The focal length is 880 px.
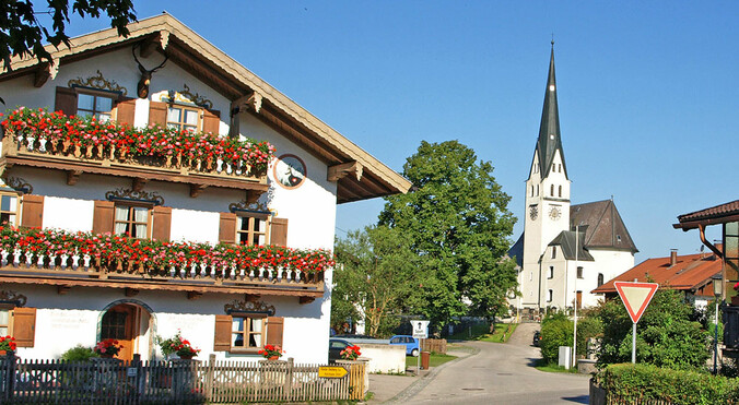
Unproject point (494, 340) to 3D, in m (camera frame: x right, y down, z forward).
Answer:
(11.29, 12.42, 79.69)

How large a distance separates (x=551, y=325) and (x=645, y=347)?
25624 mm

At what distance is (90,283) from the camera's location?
21953 millimetres

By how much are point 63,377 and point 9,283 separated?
12.0 feet

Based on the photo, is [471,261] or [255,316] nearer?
[255,316]

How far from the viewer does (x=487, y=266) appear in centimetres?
6188

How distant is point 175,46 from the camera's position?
24141 mm

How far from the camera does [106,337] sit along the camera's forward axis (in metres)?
24.1

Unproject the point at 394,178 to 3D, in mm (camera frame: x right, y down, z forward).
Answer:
(723, -707, 25984)

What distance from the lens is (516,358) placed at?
55.5 meters

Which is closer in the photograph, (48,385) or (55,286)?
(48,385)

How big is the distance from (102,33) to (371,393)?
485 inches

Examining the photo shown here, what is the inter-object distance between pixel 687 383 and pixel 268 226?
41.9 feet

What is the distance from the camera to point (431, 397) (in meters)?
26.7

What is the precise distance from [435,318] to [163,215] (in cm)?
3741

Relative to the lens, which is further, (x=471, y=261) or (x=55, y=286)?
(x=471, y=261)

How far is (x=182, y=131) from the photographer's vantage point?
23281 millimetres

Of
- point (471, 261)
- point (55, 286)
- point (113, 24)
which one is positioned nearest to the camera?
point (113, 24)

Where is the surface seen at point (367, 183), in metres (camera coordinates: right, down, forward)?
(-0.05, -0.57, 27.19)

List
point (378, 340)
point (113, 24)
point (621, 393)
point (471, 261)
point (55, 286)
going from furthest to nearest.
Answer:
point (471, 261) → point (378, 340) → point (55, 286) → point (621, 393) → point (113, 24)

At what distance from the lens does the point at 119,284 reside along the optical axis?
73.4 ft

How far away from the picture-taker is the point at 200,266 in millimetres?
23328

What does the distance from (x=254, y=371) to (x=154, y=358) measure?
10.5 ft
